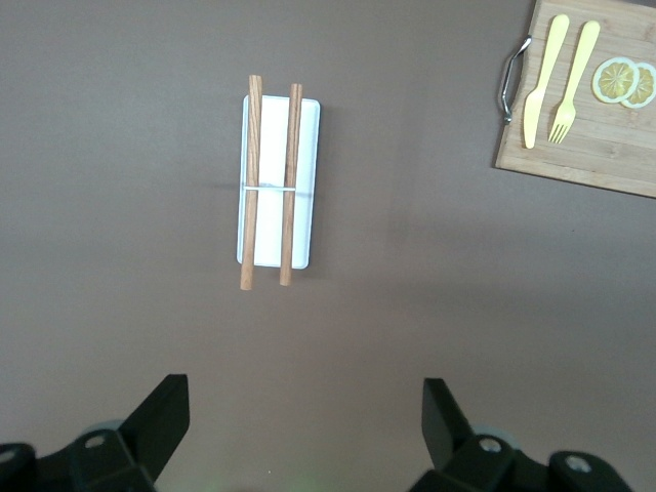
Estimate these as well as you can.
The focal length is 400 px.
What's the camera depth reading for the spot at (227, 224)? Tell me briefly. -> Estimated at 581 mm.
Looking at this photo, what's the depth of the spot at (367, 473)? Answer in a sentence. -> The depth is 663 mm.
So how far away from us is the spot at (272, 199) in this picture? Tell me briefly. -> Maybe 541 mm.
Is the spot at (607, 469) nearer the camera than the spot at (78, 261), or is it the reverse? Answer in a sentence. -> The spot at (607, 469) is the nearer one.
Find the real distance, not the image one, between the spot at (227, 224) and the spot at (150, 265). Answer in a sentence. -> That's roughly 132 mm.
In three-dimensional space, how far apart are the spot at (41, 180) and the spot at (367, 473)? Tell me briefly. -> About 677 mm apart.
Is the gap between the camera and the spot at (150, 265) smaller than 200 mm? -> No.
I want to know how far the spot at (41, 180) is from the camera. Answer in a sentence. -> I'd say 562 mm.
